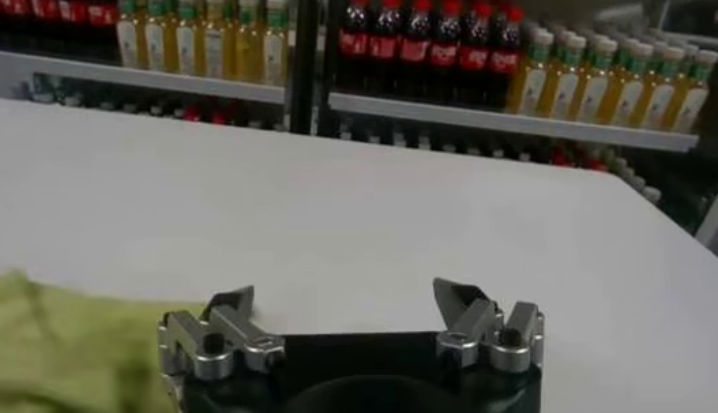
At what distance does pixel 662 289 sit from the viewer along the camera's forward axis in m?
0.412

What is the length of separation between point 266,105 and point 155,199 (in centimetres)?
88.7

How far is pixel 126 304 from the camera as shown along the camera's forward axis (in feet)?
0.997

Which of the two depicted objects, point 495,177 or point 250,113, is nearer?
point 495,177

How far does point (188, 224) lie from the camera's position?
0.401 meters

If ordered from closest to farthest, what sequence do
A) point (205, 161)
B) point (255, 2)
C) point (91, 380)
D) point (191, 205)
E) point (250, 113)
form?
1. point (91, 380)
2. point (191, 205)
3. point (205, 161)
4. point (255, 2)
5. point (250, 113)

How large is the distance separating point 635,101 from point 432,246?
0.915 m

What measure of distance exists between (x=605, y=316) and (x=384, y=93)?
830mm

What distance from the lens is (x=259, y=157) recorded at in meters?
0.544

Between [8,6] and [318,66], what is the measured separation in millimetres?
778

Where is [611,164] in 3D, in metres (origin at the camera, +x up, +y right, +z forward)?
(0.119, 0.706, 1.297)

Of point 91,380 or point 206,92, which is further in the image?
point 206,92

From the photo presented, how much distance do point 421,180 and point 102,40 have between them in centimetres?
95.9

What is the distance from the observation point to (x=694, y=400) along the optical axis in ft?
1.001

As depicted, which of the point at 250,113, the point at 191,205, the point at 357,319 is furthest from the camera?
the point at 250,113

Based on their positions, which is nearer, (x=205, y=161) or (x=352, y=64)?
(x=205, y=161)

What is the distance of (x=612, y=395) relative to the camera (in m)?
0.297

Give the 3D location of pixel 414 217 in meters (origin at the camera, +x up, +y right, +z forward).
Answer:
(-0.011, 0.056, 0.465)

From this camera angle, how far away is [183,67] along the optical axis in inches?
42.60

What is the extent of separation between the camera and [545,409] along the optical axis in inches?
11.07

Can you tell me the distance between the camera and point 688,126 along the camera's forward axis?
1.093 meters

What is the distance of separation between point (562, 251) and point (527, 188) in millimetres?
133

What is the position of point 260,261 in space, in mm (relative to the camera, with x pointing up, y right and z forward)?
(-45, -81, 370)
